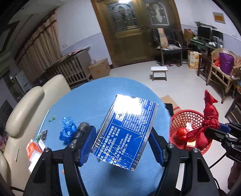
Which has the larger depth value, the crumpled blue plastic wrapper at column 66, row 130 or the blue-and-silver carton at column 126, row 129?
crumpled blue plastic wrapper
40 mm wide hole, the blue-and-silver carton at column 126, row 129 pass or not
No
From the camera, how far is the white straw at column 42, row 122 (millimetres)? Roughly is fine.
531
